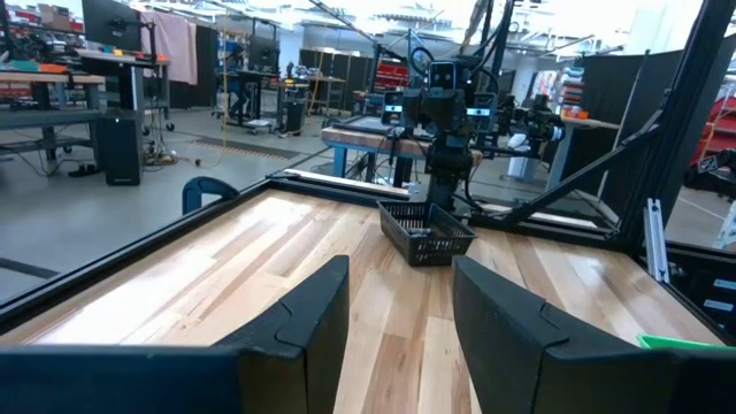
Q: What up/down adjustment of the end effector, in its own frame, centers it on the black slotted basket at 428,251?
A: Shift 186 mm down.
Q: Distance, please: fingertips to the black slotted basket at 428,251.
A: 441 mm away.
